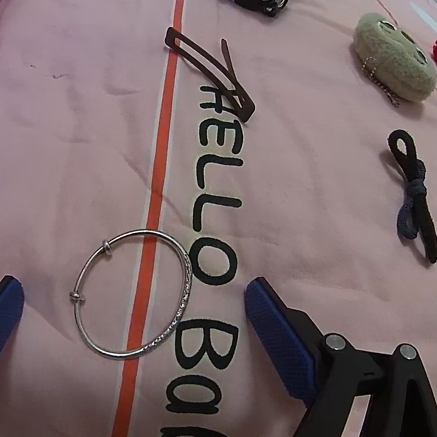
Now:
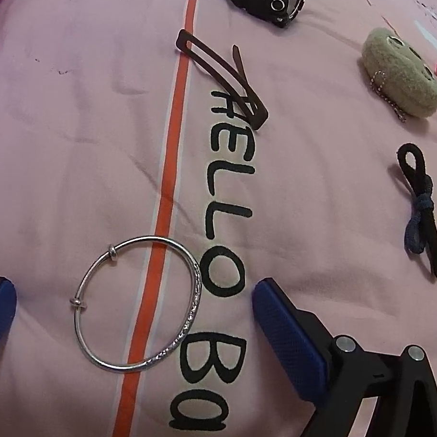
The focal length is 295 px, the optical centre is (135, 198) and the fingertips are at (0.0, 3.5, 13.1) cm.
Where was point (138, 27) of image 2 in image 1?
[127, 27]
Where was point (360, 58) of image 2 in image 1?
[352, 44]
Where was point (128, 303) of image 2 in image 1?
[123, 293]
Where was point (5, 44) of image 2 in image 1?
[2, 51]
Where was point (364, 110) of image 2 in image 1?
[354, 97]
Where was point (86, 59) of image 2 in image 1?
[79, 62]
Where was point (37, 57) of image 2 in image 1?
[32, 63]
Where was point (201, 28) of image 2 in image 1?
[189, 24]
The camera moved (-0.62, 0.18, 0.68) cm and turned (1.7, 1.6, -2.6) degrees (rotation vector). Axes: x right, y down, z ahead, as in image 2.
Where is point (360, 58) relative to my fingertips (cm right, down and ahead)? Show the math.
Match in image 1: (352, 44)
Lens distortion: too large to triangulate
Estimated depth ≈ 16.4 cm
Right of the camera ≈ 18.1 cm
Down from the camera ≈ -11.3 cm
Offset = (right, down, depth) − fingertips = (18.1, -11.3, 16.4) − (0.0, 3.5, 13.1) = (18.1, -14.8, 3.3) cm
Would closing now pinch that exact spot? no
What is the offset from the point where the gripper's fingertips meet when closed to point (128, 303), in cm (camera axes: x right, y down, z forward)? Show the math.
Match in image 1: (123, 293)
Lens distortion: small
With the camera's turn undone = (123, 293) rotated by (-1.7, -1.6, 2.6) degrees = (110, 302)
Shift in x = 110 − 128 = -18 px
Pixels from centre = 110 − 135 = -25 px
Depth = (focal length × move right − pixels from centre × move ahead) ÷ shift = (295 × (-0.62) − (-25) × 0.68) ÷ (-18) = (-182.9 − (-17)) ÷ (-18) = -165.9 ÷ (-18) = 9.2 cm
Right of the camera = (x − centre x) × depth ÷ focal length = (128 − 135) × 9.2 ÷ 295 = -0.2 cm
Down from the camera = (y − centre y) × depth ÷ focal length = (303 − 198) × 9.2 ÷ 295 = 3.3 cm
Offset = (right, down, depth) − fingertips = (-0.2, 3.3, 9.2) − (0.0, 3.5, 13.1) = (-0.2, -0.2, -3.9) cm
Would closing now pinch that exact spot? maybe
